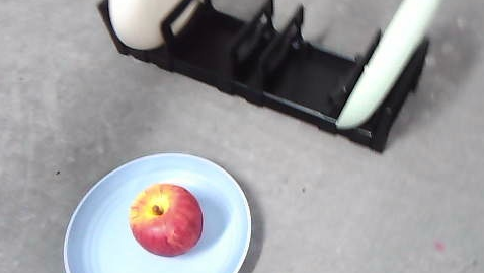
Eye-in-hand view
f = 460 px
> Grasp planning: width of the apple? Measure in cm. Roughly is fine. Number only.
7
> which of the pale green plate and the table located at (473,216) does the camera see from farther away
table
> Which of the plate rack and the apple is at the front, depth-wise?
apple
